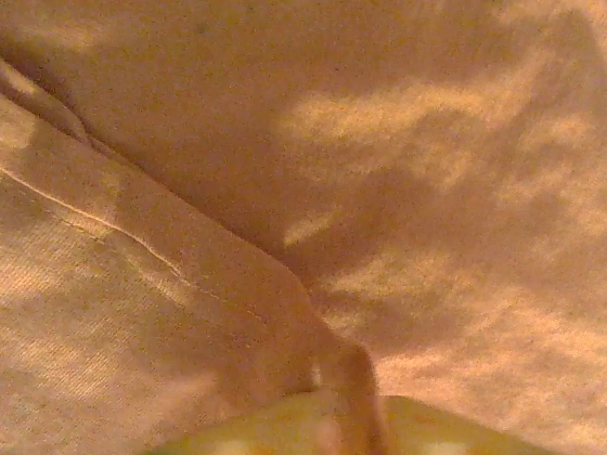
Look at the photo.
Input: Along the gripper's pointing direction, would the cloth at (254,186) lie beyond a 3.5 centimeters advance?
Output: No
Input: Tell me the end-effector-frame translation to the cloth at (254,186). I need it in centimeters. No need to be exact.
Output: 2 centimeters to the left, 5 centimeters up and 2 centimeters forward
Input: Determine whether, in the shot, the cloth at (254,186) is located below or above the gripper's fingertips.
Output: Above
